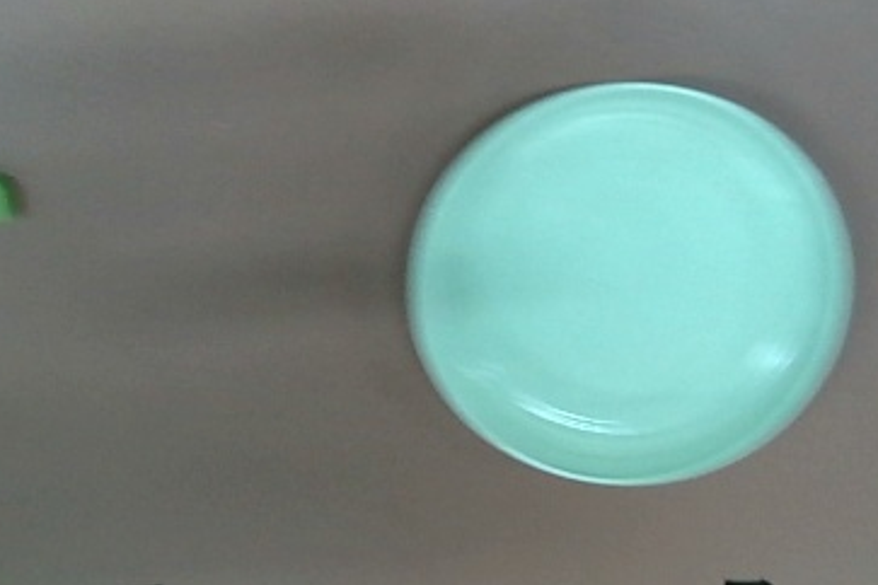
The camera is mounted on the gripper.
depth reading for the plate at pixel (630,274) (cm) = 44.7
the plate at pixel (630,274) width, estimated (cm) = 20.4
